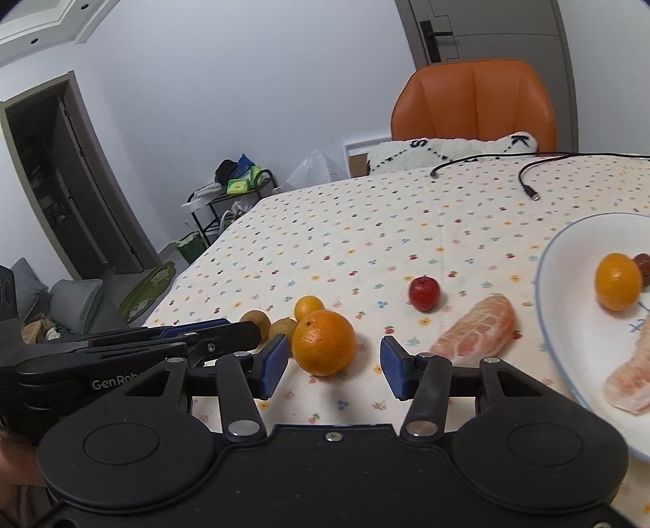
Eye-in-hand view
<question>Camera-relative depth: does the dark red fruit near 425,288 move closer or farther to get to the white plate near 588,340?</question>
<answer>closer</answer>
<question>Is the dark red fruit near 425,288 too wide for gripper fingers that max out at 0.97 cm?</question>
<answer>yes</answer>
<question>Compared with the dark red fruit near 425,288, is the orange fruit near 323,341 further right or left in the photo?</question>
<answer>left</answer>
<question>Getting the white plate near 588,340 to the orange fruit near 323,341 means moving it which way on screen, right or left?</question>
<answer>left</answer>
